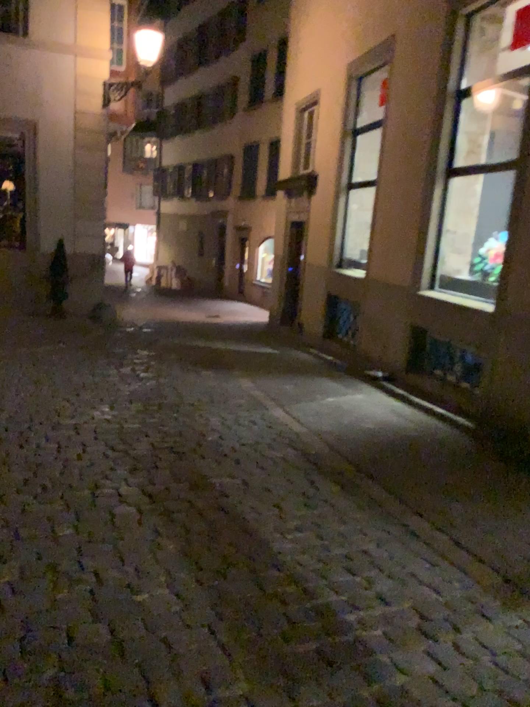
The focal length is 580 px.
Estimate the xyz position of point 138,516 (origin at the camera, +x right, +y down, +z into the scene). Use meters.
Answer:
(-0.66, 0.89, 3.01)

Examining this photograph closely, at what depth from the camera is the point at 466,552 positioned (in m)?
2.99

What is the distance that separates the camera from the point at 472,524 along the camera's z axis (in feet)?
10.9

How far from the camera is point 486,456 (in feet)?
14.7

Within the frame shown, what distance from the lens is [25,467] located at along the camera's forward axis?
3.51 meters

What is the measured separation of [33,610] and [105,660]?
387 mm

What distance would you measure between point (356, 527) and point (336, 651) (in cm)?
112

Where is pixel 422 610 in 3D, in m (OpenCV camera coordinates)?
(0.67, 1.11, 2.42)

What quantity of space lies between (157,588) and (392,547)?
126cm

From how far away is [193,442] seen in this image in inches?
172

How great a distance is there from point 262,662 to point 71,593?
81 centimetres

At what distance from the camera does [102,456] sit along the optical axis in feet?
12.7

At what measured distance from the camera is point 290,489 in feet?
12.0

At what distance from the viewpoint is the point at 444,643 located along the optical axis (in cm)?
222

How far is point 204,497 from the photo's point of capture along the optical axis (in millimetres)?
3375

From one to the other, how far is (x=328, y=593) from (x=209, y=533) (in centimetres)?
72

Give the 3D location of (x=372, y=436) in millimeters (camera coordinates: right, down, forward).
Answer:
(918, 765, 4867)
